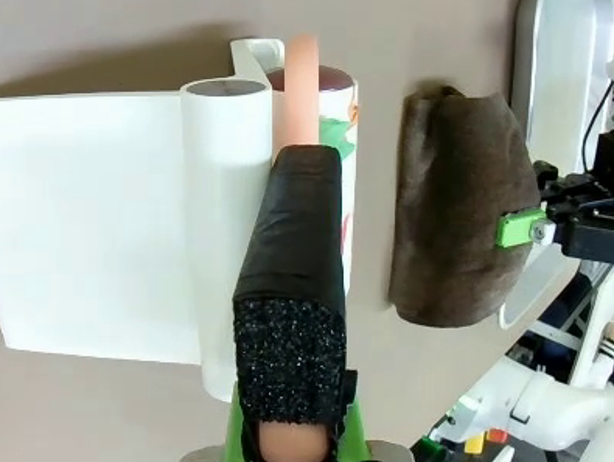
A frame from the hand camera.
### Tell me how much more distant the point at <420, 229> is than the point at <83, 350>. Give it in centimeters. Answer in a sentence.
The point at <420, 229> is 19.2 cm farther back.

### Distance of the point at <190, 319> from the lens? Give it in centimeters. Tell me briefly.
19.2 cm or so.

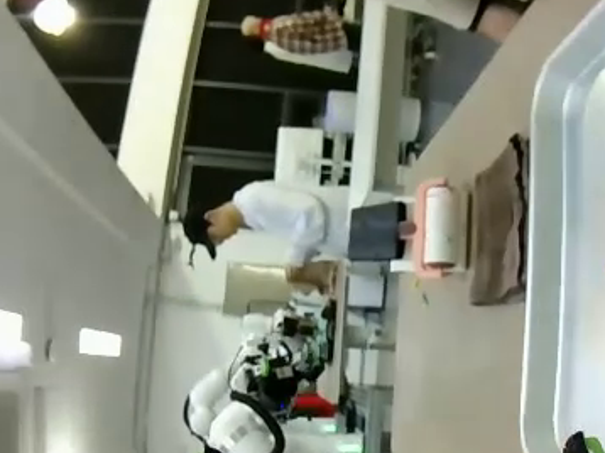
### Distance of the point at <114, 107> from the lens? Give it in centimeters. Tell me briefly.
568.4 cm or so.

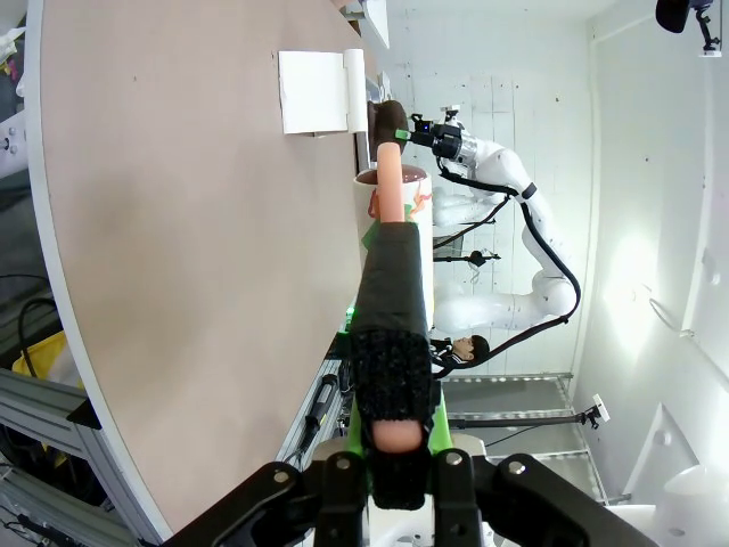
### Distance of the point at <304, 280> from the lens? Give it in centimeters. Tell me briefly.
54.5 cm or so.

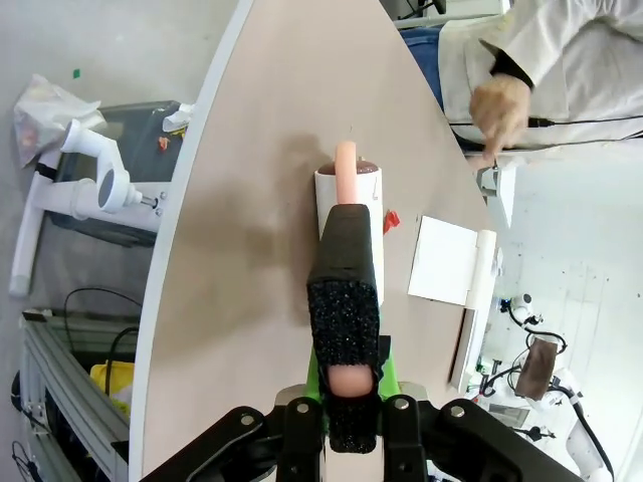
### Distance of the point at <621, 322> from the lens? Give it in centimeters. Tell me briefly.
273.3 cm or so.

